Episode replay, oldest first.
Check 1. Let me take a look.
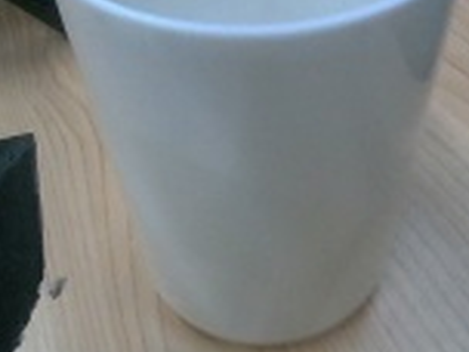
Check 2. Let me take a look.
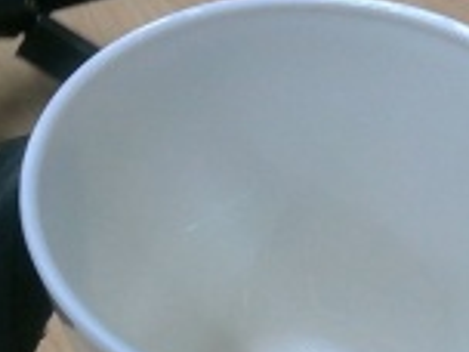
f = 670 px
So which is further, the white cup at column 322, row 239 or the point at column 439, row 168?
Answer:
the white cup at column 322, row 239
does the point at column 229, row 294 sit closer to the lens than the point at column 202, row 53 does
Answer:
nope
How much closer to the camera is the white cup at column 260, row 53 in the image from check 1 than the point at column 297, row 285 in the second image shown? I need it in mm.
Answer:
55 mm
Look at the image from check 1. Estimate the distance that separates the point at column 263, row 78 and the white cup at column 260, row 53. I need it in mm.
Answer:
~5 mm
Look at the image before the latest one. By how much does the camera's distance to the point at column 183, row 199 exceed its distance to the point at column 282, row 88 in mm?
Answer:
~28 mm
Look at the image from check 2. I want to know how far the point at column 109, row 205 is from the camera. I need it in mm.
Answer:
~100 mm
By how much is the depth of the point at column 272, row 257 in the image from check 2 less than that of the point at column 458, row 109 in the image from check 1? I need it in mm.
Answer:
76 mm
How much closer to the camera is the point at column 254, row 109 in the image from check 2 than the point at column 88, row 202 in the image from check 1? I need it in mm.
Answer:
84 mm
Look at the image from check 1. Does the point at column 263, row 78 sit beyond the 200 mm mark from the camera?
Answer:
nope
